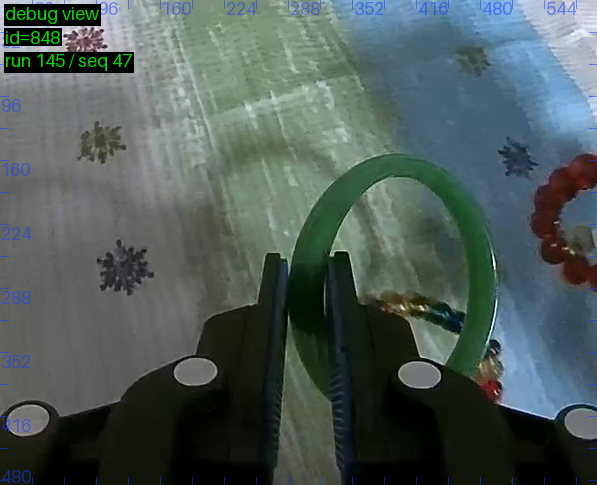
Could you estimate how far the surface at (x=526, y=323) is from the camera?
8.8 in
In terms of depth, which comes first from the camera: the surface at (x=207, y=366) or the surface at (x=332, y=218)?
The surface at (x=207, y=366)
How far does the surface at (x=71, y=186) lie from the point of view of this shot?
8.4 in
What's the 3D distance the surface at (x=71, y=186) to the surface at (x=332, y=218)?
5.3 in
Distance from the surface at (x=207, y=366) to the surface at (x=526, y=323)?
7.2 in
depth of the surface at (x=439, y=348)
8.5 in
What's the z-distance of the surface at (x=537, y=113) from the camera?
10.2 in
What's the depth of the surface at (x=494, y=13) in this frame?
10.9 in
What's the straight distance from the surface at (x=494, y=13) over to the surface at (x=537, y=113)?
2.7 in
